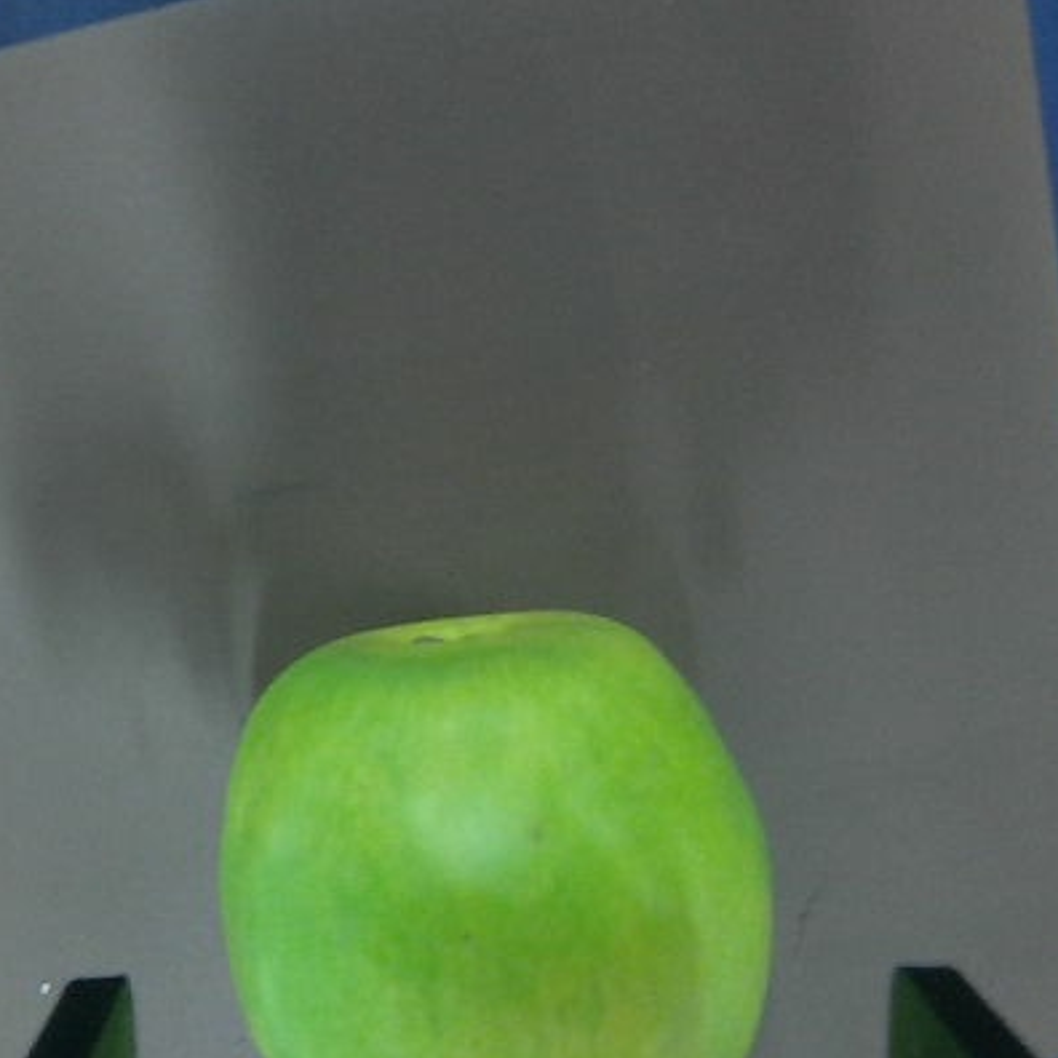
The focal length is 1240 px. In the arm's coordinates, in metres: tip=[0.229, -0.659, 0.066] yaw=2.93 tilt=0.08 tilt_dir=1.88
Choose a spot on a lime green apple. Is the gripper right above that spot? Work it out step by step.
Lime green apple: pixel (498, 856)
Going straight down, the gripper lands at: (503, 998)
Offset right in the picture ≈ 0.000 m
Offset up in the picture ≈ 0.018 m
Picture right, in the arm's axes = (cos(yaw), sin(yaw)) = (cos(2.93), sin(2.93)) = (-0.978, 0.210)
Picture up, in the arm's axes = (-sin(yaw), cos(yaw)) = (-0.210, -0.978)
Move = offset right × picture right + offset up × picture up = 0.000 × (-0.978, 0.210) + 0.018 × (-0.210, -0.978) = (-0.004, -0.018) m
Goal = tip + move = (0.229, -0.659) + (-0.004, -0.018) = (0.225, -0.677) m
Distance to move = √((-0.004)² + (-0.018)²) = 0.018 m
Lined up (within 0.02 m)? 0.018 < 0.02, so yes
